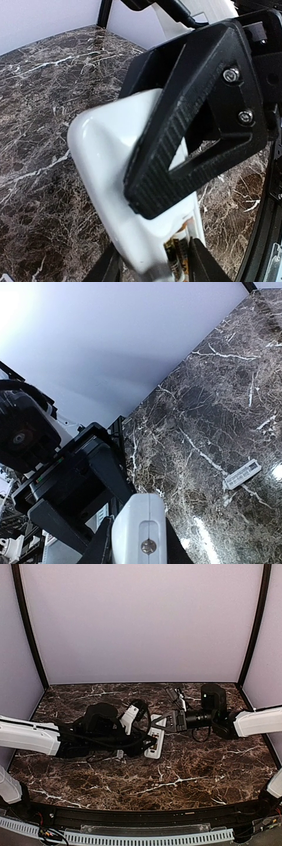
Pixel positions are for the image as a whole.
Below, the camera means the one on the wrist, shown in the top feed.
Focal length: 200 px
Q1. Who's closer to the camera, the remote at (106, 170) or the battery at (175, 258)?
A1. the remote

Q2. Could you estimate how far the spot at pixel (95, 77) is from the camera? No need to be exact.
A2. approx. 44 centimeters

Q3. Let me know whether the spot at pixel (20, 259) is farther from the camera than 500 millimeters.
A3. no

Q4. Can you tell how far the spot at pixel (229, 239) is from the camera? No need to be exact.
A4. approx. 28 centimeters

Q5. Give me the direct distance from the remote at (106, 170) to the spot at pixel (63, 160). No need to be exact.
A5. approx. 26 centimeters

